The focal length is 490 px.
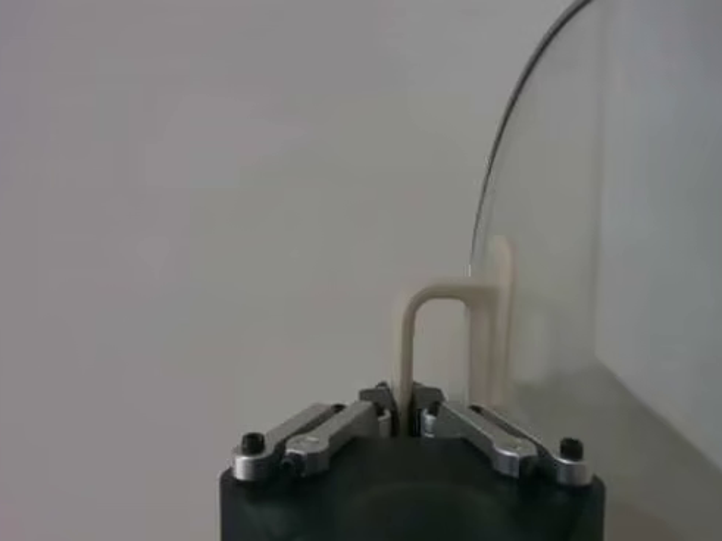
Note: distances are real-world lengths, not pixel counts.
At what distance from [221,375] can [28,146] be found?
32.3 centimetres

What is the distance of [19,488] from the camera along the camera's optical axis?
22.13 inches

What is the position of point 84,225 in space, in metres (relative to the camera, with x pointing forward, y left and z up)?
(0.533, 0.299, 0.048)

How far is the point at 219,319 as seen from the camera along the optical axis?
52.3 cm

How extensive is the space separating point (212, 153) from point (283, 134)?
0.255ft

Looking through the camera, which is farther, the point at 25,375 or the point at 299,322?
the point at 25,375

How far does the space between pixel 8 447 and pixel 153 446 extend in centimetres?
17.1

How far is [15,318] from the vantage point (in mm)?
548

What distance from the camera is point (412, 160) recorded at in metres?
0.49

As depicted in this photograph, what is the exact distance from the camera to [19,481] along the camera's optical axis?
0.56 m

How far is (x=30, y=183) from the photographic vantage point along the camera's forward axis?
535 mm

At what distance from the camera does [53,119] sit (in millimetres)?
527

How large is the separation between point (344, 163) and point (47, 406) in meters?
0.43

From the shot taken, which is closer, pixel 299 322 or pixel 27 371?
pixel 299 322

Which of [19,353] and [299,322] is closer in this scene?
[299,322]

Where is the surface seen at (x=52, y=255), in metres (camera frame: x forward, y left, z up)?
(0.539, 0.337, 0.017)

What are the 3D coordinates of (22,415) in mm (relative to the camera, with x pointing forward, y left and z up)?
(556, 381, -163)

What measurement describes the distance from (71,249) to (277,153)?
0.25 metres

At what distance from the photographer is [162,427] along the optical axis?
54.1 cm

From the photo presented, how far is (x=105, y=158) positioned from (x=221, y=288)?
0.614 feet

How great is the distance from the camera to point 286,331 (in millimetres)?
516
